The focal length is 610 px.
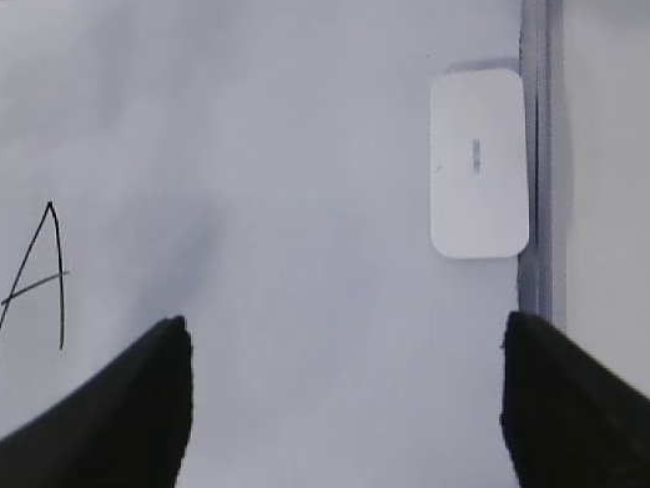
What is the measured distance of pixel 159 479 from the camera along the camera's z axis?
0.10 metres

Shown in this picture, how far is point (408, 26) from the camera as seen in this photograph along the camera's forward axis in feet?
1.54

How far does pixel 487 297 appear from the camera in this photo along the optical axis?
15.99 inches

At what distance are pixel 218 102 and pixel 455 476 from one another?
1.094ft

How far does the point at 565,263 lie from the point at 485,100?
0.400 feet

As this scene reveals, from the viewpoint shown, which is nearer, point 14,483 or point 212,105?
point 14,483

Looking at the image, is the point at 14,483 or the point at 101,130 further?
the point at 101,130

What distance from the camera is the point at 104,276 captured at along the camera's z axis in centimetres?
50.0

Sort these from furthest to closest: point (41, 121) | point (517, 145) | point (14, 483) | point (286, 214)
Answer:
1. point (41, 121)
2. point (286, 214)
3. point (517, 145)
4. point (14, 483)

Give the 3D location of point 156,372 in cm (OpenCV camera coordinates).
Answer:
(-2.7, 2.1, 10.1)

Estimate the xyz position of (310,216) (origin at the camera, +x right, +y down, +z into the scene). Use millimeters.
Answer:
(-11, -21, 459)

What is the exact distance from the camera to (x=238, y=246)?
18.56 inches

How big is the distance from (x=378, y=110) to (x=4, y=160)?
340 millimetres

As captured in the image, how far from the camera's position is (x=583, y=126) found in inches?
16.47

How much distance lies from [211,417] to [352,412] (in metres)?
0.10

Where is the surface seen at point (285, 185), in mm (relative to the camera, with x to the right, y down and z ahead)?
(-31, -45, 471)

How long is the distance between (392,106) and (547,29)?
0.407 ft

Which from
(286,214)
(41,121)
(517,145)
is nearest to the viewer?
(517,145)

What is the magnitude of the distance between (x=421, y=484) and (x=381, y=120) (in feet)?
0.84

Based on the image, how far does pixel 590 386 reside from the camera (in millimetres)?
89

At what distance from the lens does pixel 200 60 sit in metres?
0.52

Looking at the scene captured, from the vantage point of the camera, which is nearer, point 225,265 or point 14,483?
point 14,483

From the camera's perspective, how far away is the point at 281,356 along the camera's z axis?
1.450ft
